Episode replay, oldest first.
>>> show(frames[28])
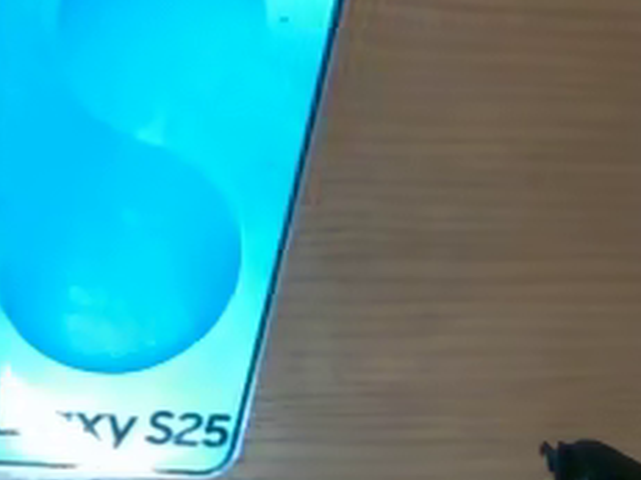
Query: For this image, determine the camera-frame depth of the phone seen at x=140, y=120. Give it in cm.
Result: 17.1
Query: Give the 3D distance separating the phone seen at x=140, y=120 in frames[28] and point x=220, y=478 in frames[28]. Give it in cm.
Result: 9.7
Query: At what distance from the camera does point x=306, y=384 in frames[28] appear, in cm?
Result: 22.2
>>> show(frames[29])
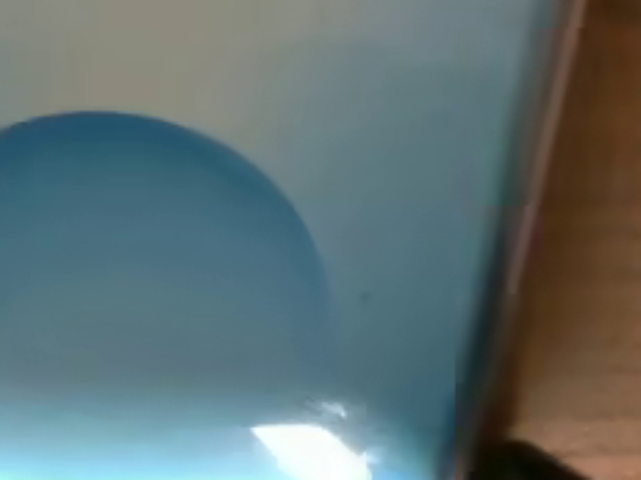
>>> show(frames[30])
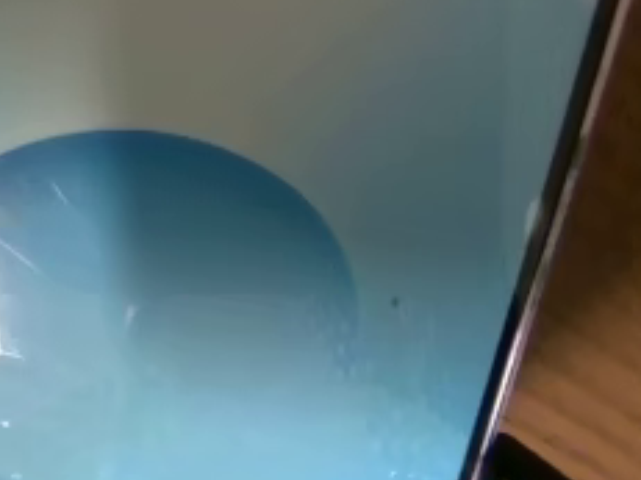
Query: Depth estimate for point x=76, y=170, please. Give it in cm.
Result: 6.8
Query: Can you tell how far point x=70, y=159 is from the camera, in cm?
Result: 6.7
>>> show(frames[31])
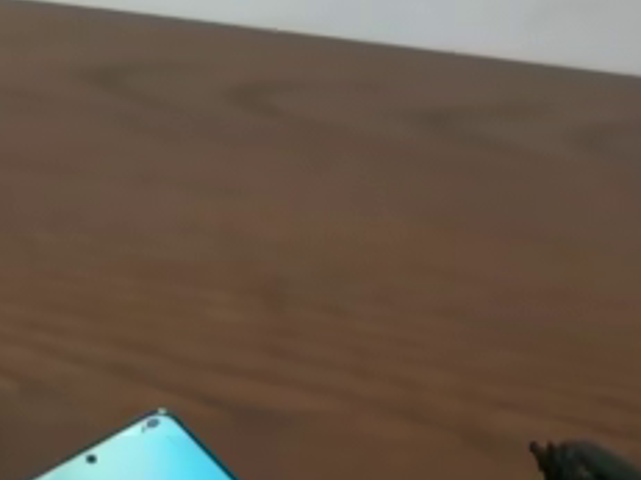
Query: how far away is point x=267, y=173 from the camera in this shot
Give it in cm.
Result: 46.5
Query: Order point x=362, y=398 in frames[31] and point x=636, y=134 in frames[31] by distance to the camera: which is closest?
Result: point x=362, y=398 in frames[31]
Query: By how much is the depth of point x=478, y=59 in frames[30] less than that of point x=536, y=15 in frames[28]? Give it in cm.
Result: 13.6
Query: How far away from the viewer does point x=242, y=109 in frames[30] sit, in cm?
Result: 6.8
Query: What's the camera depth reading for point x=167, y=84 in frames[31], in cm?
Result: 51.8
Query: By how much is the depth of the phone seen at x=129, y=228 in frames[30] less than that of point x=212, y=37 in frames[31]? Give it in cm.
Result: 51.2
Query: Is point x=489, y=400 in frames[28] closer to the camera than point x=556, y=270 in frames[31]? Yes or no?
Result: Yes
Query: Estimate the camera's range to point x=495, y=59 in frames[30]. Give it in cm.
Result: 7.0
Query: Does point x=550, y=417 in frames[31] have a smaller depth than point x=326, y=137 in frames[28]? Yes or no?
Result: No
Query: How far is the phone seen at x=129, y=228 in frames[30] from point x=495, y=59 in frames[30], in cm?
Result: 3.1
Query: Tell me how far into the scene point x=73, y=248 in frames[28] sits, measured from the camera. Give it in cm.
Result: 17.6
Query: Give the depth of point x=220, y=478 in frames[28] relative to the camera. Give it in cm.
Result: 22.3
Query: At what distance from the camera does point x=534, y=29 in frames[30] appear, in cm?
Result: 7.0
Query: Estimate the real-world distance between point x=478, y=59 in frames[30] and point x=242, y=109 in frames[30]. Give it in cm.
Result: 1.8
